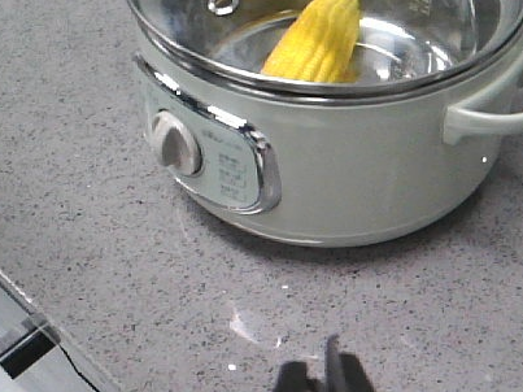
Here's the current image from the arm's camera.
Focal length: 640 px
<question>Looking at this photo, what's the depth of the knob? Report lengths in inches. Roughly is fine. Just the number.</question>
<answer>14</answer>
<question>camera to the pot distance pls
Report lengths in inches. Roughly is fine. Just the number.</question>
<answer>13</answer>
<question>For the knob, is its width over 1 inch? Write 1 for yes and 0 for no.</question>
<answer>1</answer>
